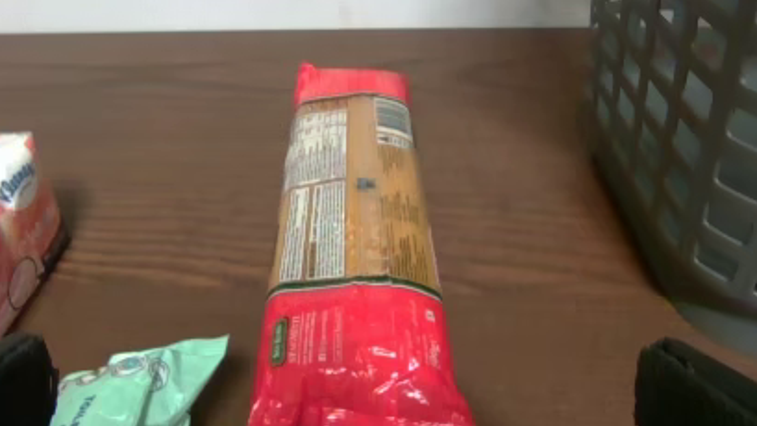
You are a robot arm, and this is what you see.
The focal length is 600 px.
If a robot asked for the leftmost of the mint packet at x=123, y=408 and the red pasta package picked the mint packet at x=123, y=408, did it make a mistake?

no

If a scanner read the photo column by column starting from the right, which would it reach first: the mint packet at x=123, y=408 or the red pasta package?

the red pasta package

